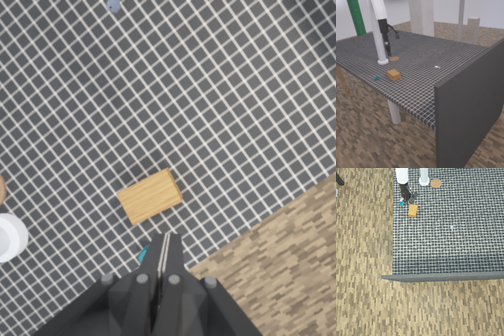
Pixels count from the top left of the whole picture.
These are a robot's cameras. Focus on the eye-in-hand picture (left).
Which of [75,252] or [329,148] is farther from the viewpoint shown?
[75,252]

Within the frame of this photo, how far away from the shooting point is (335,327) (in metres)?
1.017

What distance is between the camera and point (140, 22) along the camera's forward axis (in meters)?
0.279

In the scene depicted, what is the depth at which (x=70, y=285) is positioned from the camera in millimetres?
327

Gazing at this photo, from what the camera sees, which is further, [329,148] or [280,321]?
[280,321]

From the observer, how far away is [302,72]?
0.262m

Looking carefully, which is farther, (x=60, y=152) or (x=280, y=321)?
(x=280, y=321)

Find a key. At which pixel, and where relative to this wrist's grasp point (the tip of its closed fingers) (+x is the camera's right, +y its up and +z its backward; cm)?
(114, 5), offset (-9.2, 33.6, -16.6)

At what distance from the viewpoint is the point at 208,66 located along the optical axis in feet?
0.900

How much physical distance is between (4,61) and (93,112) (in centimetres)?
18.7

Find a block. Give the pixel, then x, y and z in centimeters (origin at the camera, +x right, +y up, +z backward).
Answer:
[150, 196], at (-2.8, -4.6, -25.7)

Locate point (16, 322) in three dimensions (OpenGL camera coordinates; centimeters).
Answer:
(-31.3, -32.1, -34.4)

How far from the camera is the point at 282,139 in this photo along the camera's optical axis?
10.72 inches

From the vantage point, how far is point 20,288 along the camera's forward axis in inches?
13.27

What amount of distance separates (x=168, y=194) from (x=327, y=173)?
0.286m

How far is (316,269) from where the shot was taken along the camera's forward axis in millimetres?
1000

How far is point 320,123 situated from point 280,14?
0.645 ft

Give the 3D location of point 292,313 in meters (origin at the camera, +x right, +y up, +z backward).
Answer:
(0.848, -0.983, -1.034)

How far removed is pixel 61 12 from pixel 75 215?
0.368 metres
